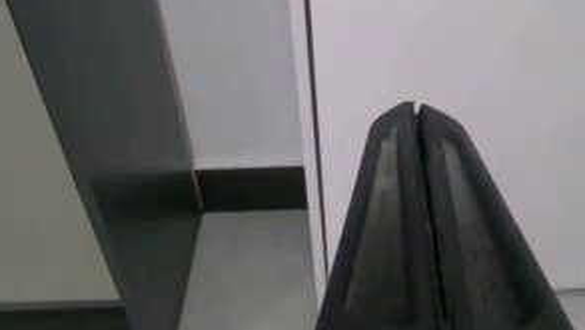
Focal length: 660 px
### In this picture, how far from the camera is the spot at pixel x=36, y=249?
It's about 56.1 centimeters away.

### Depth of the spot at pixel x=560, y=1 from the viewer?
Roughly 40.0 centimeters.

### Depth reading at the spot at pixel x=26, y=61?
It's 44.2 centimeters away.

### Please determine whether the spot at pixel x=108, y=111 is closer to the camera than the spot at pixel x=14, y=121.
No.

### Which is further off, the spot at pixel x=86, y=1 or the spot at pixel x=418, y=19?
The spot at pixel x=86, y=1 is the more distant one.

